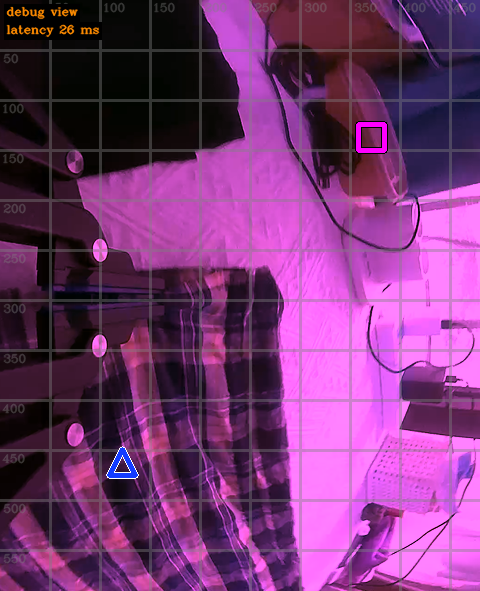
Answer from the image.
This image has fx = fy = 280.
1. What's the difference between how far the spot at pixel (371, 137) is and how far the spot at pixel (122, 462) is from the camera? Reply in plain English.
It's 0.12 m deeper.
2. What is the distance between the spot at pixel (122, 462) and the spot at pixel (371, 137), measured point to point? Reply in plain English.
Looks like 0.32 m.
